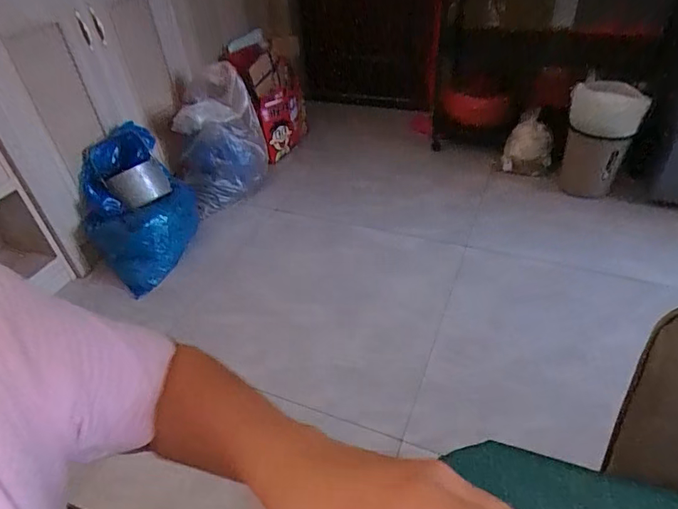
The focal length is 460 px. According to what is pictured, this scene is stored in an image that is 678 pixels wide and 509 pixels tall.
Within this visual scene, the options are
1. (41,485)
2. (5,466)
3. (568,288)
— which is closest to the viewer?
(5,466)

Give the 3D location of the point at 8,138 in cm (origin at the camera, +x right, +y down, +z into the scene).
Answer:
(-98.4, -34.6, 136.4)

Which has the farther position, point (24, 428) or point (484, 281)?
point (484, 281)

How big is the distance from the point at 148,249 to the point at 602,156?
1854 millimetres

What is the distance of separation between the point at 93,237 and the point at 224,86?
2.490 feet

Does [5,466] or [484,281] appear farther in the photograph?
[484,281]

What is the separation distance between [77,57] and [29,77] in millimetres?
169

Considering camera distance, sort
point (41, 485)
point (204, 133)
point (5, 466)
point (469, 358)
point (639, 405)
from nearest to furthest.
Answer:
point (5, 466) → point (41, 485) → point (639, 405) → point (469, 358) → point (204, 133)

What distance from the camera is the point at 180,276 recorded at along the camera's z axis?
1.784 meters

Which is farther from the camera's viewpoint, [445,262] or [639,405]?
[445,262]

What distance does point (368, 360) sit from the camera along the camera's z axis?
149.1 centimetres

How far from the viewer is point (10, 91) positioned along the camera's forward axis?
134.0 centimetres

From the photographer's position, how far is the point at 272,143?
2270 millimetres

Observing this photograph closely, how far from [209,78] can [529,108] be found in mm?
1483

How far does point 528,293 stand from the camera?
1.614 metres

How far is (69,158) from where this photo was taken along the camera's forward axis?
153.0 cm

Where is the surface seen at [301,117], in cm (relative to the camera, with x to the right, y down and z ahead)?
(-18.5, -67.0, 224.2)

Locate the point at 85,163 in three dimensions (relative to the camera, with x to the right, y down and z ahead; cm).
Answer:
(-87.0, -31.1, 157.3)

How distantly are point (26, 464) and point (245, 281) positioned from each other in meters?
1.593

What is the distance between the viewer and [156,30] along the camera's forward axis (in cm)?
166.3

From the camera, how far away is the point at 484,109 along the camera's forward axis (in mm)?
2444

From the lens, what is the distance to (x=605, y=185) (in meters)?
1.956

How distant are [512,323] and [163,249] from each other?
124.1cm
